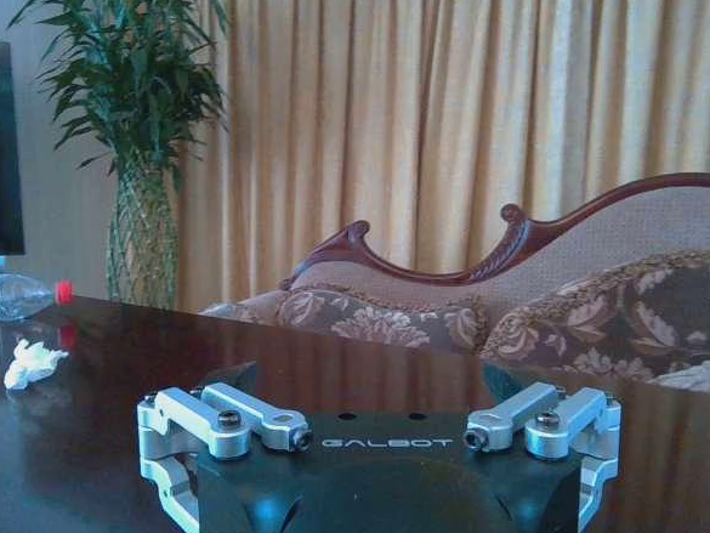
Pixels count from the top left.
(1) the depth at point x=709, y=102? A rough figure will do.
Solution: 1.8 m
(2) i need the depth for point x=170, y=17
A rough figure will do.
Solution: 2.0 m
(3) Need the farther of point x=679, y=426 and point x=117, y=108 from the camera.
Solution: point x=117, y=108
